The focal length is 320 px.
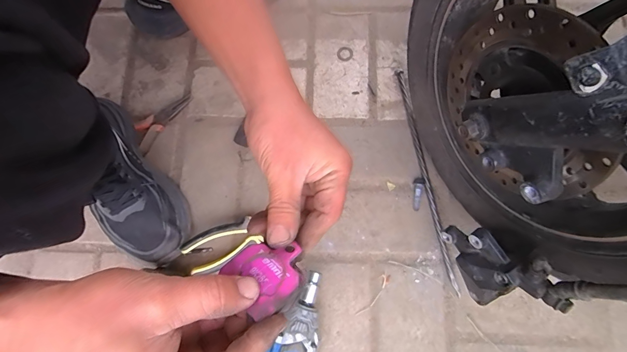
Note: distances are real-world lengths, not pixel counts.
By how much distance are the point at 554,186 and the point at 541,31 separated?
0.114 meters

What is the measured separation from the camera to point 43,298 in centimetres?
16.6

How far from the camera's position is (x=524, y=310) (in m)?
0.425

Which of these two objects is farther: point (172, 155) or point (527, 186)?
point (172, 155)

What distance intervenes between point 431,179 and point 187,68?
42.6 centimetres

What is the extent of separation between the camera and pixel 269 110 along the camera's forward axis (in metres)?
0.234

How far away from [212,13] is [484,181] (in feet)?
1.106

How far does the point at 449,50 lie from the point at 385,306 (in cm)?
33.4

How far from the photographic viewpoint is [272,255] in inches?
8.77

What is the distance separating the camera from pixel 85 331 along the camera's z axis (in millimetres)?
155

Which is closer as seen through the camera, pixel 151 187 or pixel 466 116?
pixel 466 116

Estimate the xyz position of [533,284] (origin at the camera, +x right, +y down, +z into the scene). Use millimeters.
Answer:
(194, 96, 284)

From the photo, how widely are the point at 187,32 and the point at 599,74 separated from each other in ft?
1.795

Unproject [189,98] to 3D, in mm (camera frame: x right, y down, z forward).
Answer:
(-198, -125, 514)

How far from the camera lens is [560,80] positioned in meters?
0.239

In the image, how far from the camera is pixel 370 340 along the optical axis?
0.429m

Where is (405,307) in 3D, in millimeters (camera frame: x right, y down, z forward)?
(124, 178, 435)

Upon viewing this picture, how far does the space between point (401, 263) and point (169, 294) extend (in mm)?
347

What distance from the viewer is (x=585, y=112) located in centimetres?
18.5

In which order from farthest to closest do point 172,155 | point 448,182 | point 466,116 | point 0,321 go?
point 172,155 > point 448,182 > point 466,116 > point 0,321

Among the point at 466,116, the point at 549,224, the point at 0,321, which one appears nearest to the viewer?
the point at 0,321

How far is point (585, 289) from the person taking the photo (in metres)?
0.232

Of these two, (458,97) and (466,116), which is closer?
(466,116)
